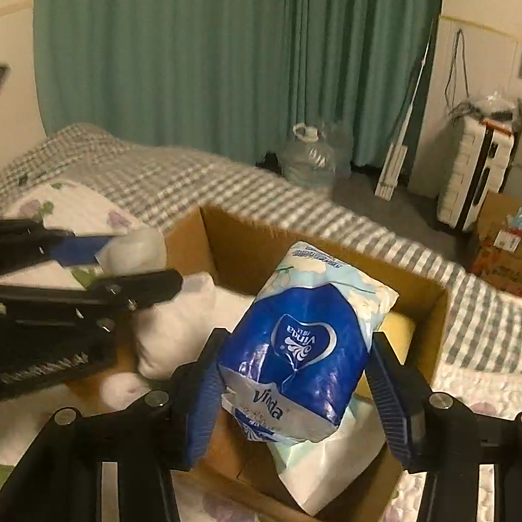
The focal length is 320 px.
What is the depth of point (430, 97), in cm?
164.4
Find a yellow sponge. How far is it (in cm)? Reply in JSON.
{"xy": [399, 328], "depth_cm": 23.3}
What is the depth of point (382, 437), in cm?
18.7
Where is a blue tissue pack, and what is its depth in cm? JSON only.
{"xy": [292, 363], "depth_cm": 9.5}
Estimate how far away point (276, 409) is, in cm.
9.3
